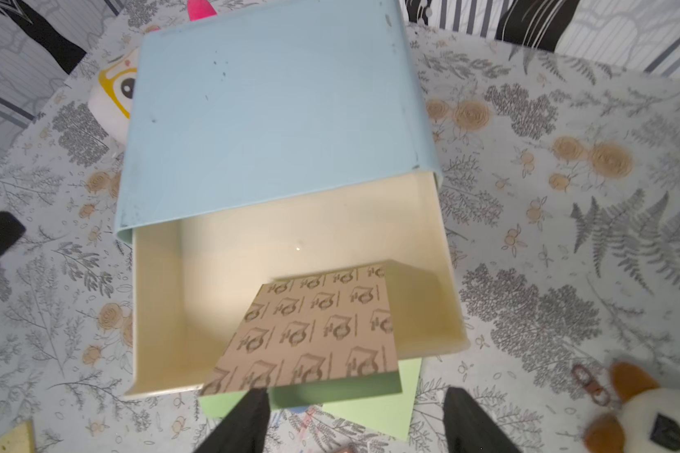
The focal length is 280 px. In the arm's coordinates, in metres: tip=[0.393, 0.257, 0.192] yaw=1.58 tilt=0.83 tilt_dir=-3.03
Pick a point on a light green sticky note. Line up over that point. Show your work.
Light green sticky note: at (382, 414)
Going straight down, the gripper lands at: (357, 403)
Gap right in the picture ≈ 0.003 m
Gap up in the picture ≈ -0.029 m
Picture right, in the arm's axes = (cos(yaw), sin(yaw)) = (cos(1.58), sin(1.58)) = (-0.009, 1.000)
Picture up, in the arm's axes = (-sin(yaw), cos(yaw)) = (-1.000, -0.009)
Move = gap right × picture right + gap up × picture up = 0.003 × (-0.009, 1.000) + (-0.029) × (-1.000, -0.009) = (0.029, 0.003) m
New position = tip + move = (0.393, 0.257) + (0.029, 0.003) = (0.422, 0.260) m
Length of the move = √(0.029² + 0.003²) = 0.029 m
Lined up before the move (within 0.02 m)? 0.029 ≥ 0.02, so no
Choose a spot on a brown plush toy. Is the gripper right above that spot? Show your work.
Brown plush toy: at (667, 441)
Going straight down, the gripper lands at: (357, 403)
Gap right in the picture ≈ 0.199 m
Gap up in the picture ≈ -0.035 m
Picture right, in the arm's axes = (cos(yaw), sin(yaw)) = (cos(1.58), sin(1.58)) = (-0.009, 1.000)
Picture up, in the arm's axes = (-sin(yaw), cos(yaw)) = (-1.000, -0.009)
Move = gap right × picture right + gap up × picture up = 0.199 × (-0.009, 1.000) + (-0.035) × (-1.000, -0.009) = (0.033, 0.199) m
New position = tip + move = (0.393, 0.257) + (0.033, 0.199) = (0.426, 0.456) m
Length of the move = √(0.033² + 0.199²) = 0.202 m
Lined up (within 0.02 m)? 0.202 ≥ 0.02, so no
